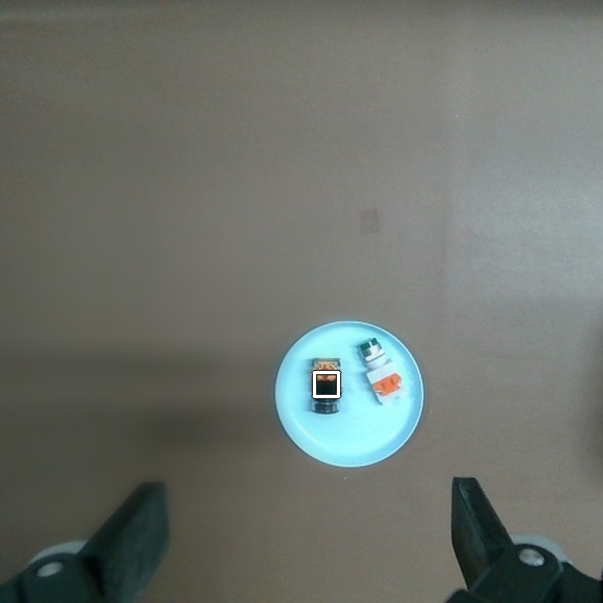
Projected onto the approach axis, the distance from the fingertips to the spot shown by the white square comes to four hundred twenty-four millimetres.
